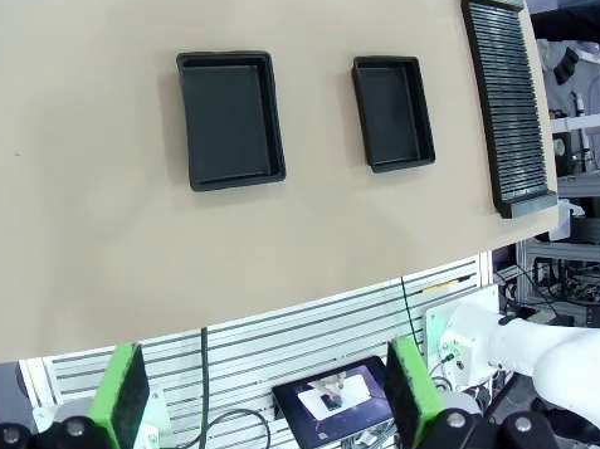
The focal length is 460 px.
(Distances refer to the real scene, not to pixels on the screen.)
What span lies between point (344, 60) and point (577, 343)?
25.43 inches

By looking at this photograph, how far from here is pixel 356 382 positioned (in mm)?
858

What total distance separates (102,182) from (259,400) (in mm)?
511

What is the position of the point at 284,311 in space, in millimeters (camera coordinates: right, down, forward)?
(-27, 162, 838)

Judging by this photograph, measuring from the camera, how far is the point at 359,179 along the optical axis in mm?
731

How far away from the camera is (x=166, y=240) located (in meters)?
0.601

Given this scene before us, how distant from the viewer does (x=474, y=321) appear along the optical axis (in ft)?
3.124

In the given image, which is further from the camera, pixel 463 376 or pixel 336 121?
pixel 463 376

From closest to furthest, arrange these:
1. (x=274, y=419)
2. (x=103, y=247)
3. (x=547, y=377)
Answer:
(x=103, y=247), (x=547, y=377), (x=274, y=419)

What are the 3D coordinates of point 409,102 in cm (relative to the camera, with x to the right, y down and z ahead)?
(19.6, -21.4, 76.9)

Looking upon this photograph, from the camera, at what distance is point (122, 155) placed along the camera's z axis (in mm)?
570

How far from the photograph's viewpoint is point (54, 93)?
52.3 cm

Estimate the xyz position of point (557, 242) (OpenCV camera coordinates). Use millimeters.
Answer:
(1314, 96, 2049)

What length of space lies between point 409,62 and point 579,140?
2.420m

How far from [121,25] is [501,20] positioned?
2.527 feet

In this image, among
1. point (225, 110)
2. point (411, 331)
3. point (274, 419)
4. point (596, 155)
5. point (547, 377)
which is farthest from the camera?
point (596, 155)

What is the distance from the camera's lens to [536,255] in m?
2.065

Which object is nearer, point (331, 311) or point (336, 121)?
point (336, 121)

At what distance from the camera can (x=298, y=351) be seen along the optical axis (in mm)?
854

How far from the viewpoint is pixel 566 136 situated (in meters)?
2.314

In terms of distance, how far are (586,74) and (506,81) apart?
251.2 cm

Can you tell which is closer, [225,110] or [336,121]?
[225,110]

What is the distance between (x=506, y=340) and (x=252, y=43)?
750 millimetres
